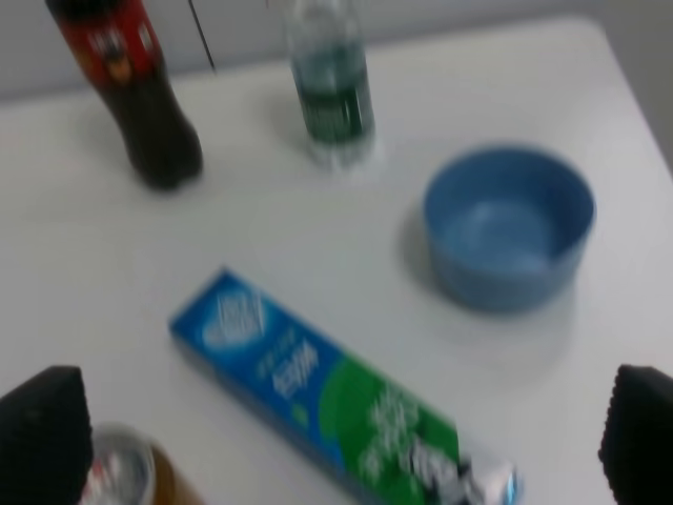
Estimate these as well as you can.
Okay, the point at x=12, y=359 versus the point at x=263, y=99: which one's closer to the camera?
The point at x=12, y=359 is closer to the camera.
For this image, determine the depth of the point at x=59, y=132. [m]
Around 0.648 metres.
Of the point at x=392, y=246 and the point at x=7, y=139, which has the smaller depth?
The point at x=392, y=246 is the nearer one.
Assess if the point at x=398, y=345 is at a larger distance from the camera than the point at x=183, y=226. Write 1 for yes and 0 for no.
0
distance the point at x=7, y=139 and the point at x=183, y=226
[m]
Around 0.248 metres, point to point.
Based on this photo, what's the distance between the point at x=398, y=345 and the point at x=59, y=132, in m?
0.423 metres
